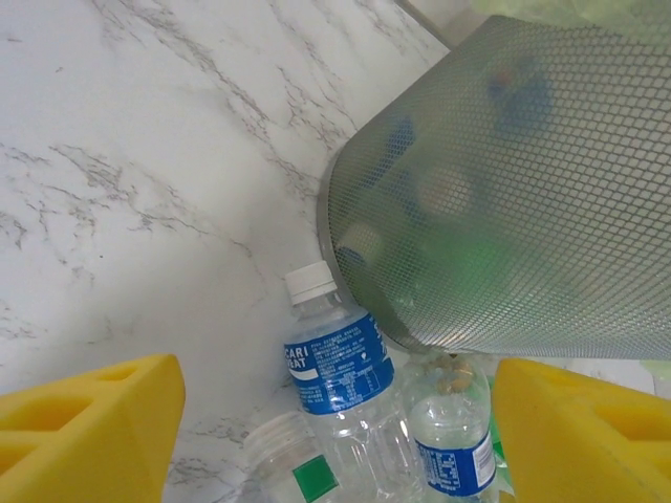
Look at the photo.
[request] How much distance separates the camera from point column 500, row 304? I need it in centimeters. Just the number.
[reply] 22.1
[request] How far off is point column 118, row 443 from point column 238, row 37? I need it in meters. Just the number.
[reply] 0.331
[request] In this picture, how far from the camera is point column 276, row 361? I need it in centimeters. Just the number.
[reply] 28.2
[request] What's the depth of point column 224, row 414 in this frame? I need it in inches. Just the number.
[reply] 10.0
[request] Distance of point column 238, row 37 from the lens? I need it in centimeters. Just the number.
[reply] 32.7
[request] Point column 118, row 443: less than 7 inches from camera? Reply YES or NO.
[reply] YES
